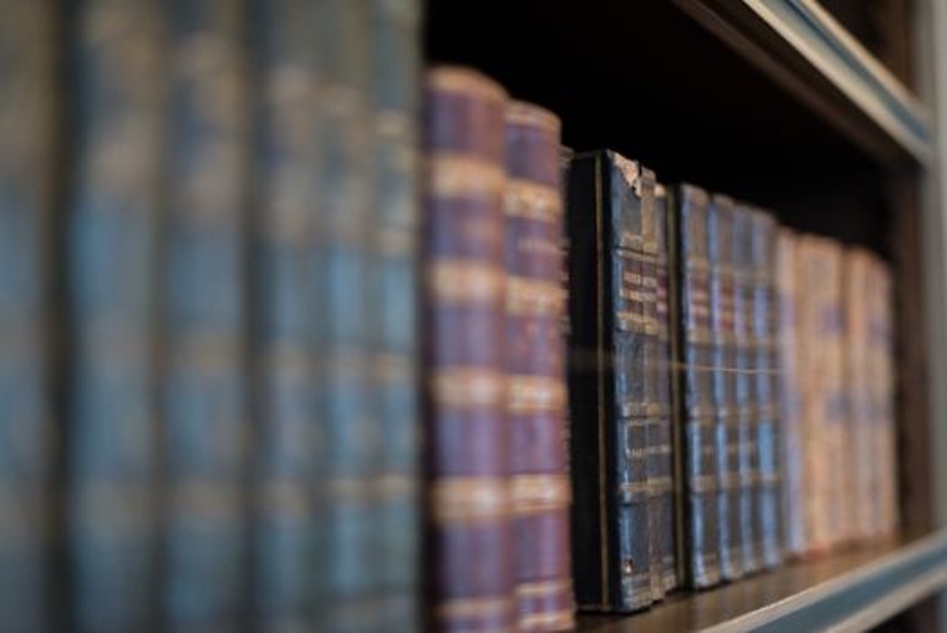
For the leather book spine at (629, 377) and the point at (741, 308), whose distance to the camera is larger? point at (741, 308)
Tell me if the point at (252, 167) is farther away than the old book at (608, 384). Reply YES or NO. NO.
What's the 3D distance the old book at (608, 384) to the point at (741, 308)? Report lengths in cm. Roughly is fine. 19
